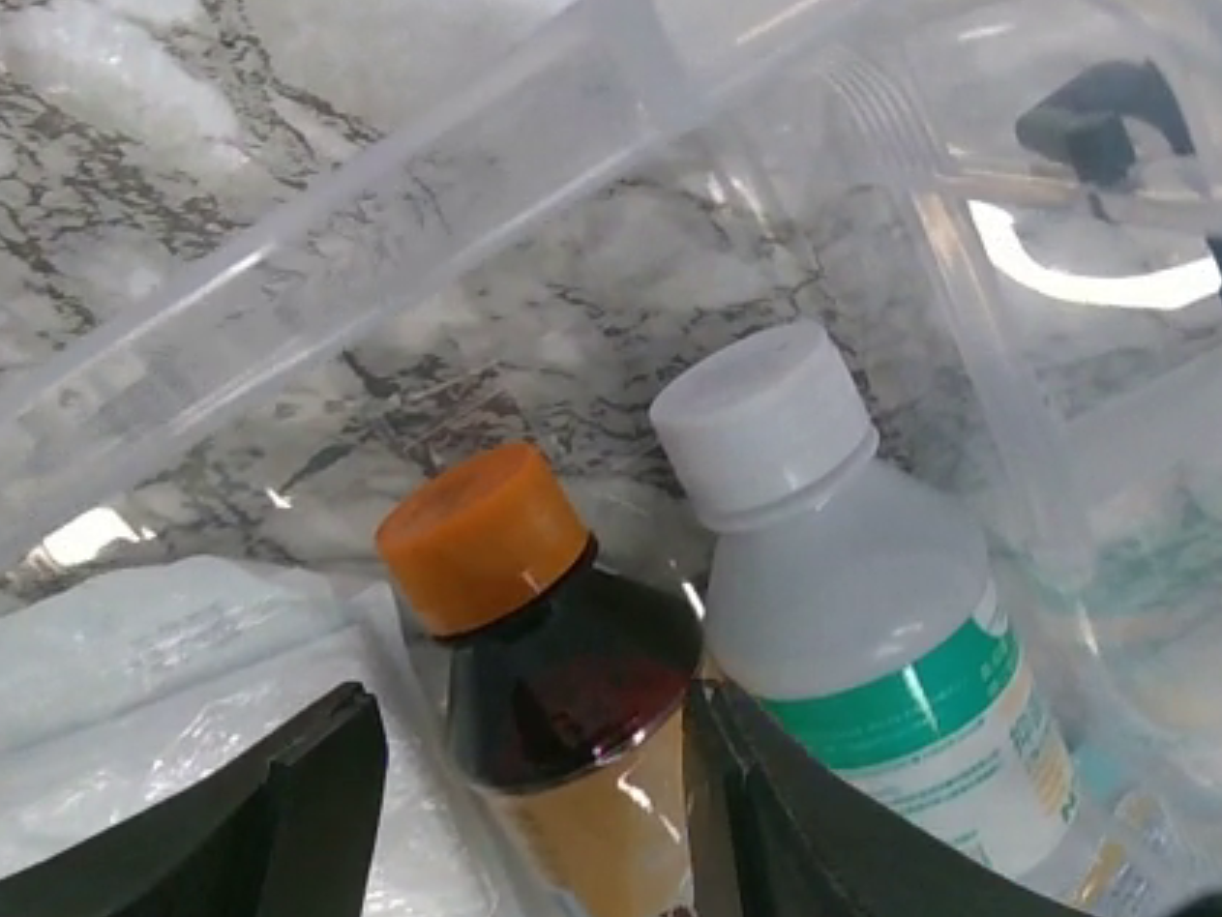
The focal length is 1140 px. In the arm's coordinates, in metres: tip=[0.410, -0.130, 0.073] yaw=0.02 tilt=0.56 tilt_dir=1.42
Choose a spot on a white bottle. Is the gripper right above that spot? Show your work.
White bottle: at (854, 613)
Going straight down, the gripper lands at: (522, 654)
Offset right in the picture: about 0.047 m
Offset up in the picture: about 0.006 m
Picture right, in the arm's axes = (cos(yaw), sin(yaw)) = (cos(0.02), sin(0.02)) = (1.000, 0.020)
Picture up, in the arm's axes = (-sin(yaw), cos(yaw)) = (-0.020, 1.000)
Move = offset right * picture right + offset up * picture up = 0.047 * (1.000, 0.020) + 0.006 * (-0.020, 1.000) = (0.047, 0.007) m
Target = tip + move = (0.410, -0.130) + (0.047, 0.007) = (0.457, -0.123) m
Distance to move = sqrt(0.047^2 + 0.007^2) = 0.048 m
Lined up (within 0.02 m)? 0.048 >= 0.02, so no
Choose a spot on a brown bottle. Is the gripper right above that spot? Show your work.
Brown bottle: at (570, 657)
Going straight down, the gripper lands at: (522, 654)
Offset right in the picture: about 0.007 m
Offset up in the picture: about 0.000 m
Picture right, in the arm's axes = (cos(yaw), sin(yaw)) = (cos(0.02), sin(0.02)) = (1.000, 0.020)
Picture up, in the arm's axes = (-sin(yaw), cos(yaw)) = (-0.020, 1.000)
Move = offset right * picture right + offset up * picture up = 0.007 * (1.000, 0.020) + 0.000 * (-0.020, 1.000) = (0.007, 0.000) m
Target = tip + move = (0.410, -0.130) + (0.007, 0.000) = (0.417, -0.130) m
Distance to move = sqrt(0.007^2 + 0.000^2) = 0.007 m
Lined up (within 0.02 m)? 0.007 < 0.02, so yes
